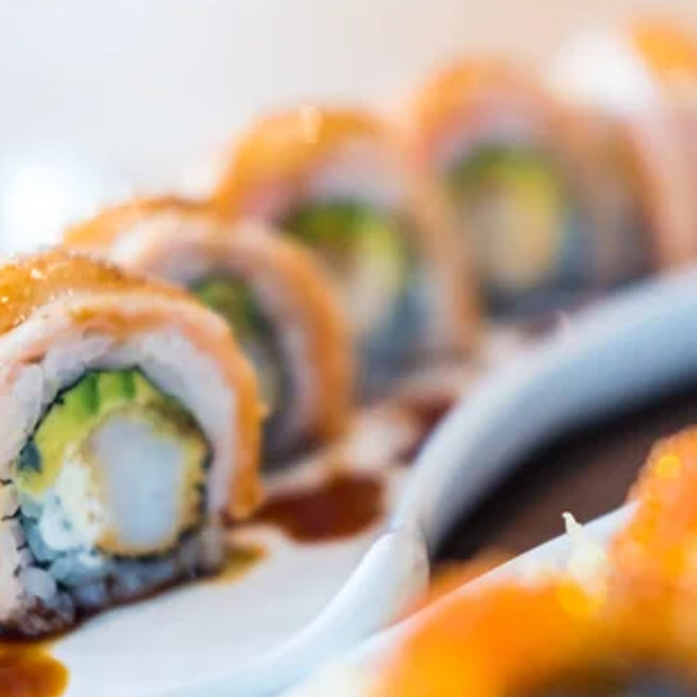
### How far away from the viewer does point x=437, y=474 sit?
[1] 0.147 m
[2] 0.622 m
[3] 0.302 m
[3] 0.302 m

### How far away from the viewer does the sushi roll row @ x=259, y=327 sit?
[1] 0.345 m
[2] 0.162 m
[1] 0.345 m

### How far away from the viewer does the sliced avocado @ x=91, y=415 sit?
[1] 0.151 m
[2] 0.291 m
[2] 0.291 m

